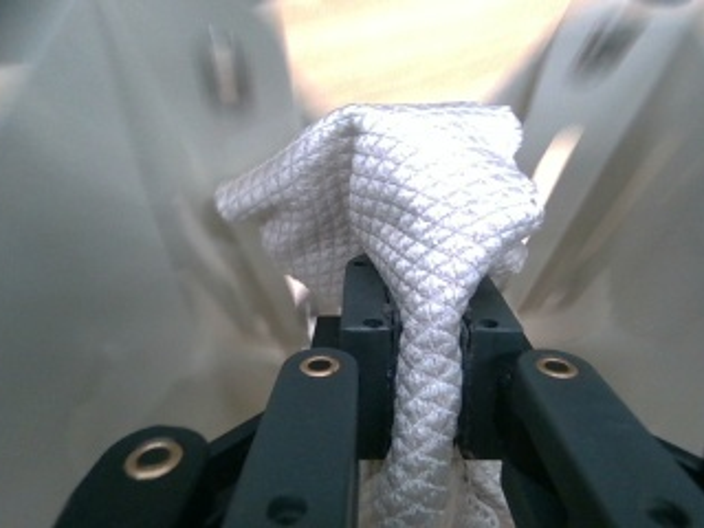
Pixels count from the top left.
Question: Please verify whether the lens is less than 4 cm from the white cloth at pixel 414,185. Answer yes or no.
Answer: No

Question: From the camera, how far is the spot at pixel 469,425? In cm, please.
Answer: 8.2

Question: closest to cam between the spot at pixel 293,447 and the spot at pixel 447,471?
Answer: spot at pixel 293,447

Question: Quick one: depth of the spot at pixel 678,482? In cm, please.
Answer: 5.0

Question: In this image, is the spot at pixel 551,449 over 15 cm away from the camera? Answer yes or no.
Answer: No

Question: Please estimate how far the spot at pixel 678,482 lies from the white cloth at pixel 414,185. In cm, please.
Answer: 6.1

